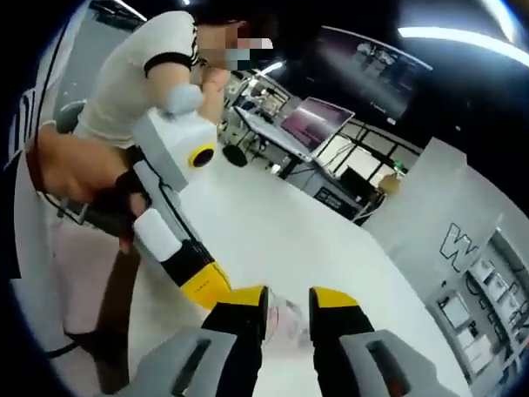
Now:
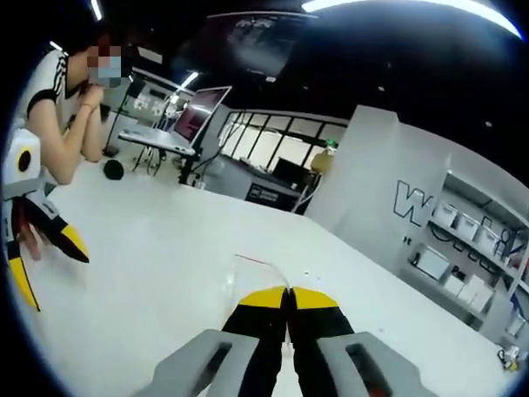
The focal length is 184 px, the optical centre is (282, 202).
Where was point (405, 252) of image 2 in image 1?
[437, 293]
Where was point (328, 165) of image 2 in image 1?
[394, 189]
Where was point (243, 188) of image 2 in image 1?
[313, 189]
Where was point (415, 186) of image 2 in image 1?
[465, 232]
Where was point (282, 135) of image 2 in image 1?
[355, 144]
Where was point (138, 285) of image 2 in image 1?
[299, 281]
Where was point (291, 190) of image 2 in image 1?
[355, 202]
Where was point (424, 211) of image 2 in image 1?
[466, 259]
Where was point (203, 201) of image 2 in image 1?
[308, 206]
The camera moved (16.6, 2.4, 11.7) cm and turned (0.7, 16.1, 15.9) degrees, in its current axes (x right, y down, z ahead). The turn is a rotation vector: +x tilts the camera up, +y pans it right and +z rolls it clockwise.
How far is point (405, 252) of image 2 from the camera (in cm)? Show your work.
Match in image 1: (437, 293)
Lens distortion: too large to triangulate
Estimated depth ≈ 193.4 cm
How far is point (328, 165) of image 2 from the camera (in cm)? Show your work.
Match in image 1: (394, 189)
Lens distortion: too large to triangulate
Estimated depth ≈ 259.4 cm
